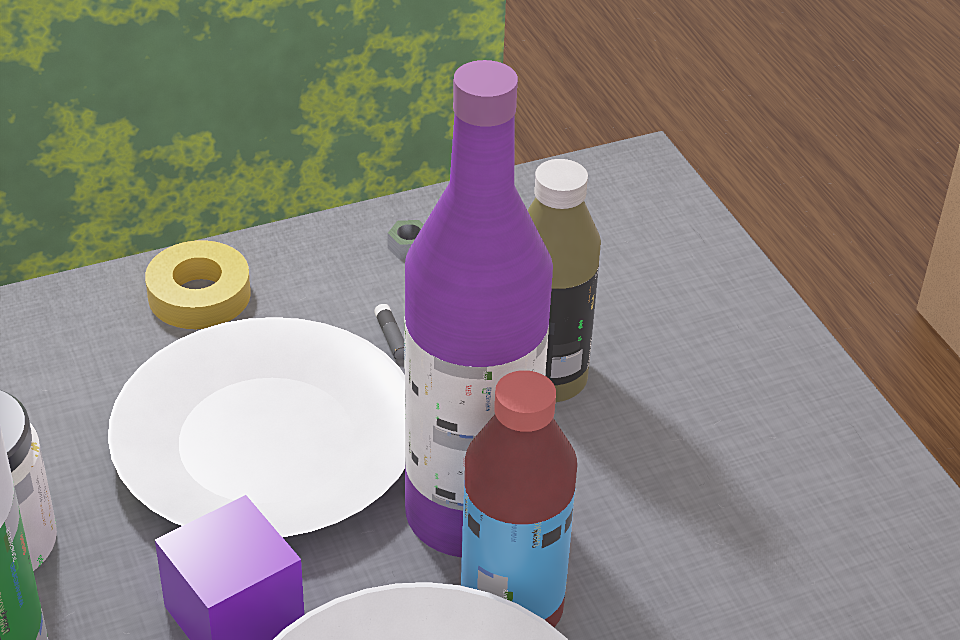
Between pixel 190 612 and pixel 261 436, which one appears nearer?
pixel 190 612

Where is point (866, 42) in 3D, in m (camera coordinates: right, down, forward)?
(0.643, -0.462, 2.902)

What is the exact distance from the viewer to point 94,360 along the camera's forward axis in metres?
1.102

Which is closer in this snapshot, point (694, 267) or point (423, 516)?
point (423, 516)

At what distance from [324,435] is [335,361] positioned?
5.7cm

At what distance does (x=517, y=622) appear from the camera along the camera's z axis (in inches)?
35.71

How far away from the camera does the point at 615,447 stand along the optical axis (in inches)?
41.69

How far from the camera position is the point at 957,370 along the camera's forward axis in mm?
2317

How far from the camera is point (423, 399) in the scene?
3.027ft

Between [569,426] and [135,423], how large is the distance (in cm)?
26.2

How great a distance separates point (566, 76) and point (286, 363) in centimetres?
177.9

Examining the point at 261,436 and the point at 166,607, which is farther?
the point at 261,436

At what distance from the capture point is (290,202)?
161.6cm

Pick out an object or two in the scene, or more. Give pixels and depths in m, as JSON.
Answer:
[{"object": "battery", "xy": [391, 330], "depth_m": 1.116}, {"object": "bottle", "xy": [469, 303], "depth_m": 0.865}]

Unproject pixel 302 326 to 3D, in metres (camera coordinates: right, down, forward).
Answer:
(-0.112, 0.004, 1.105)

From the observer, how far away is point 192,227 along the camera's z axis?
5.212 ft

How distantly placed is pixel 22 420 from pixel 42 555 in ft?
0.286

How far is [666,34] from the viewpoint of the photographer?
290.3cm
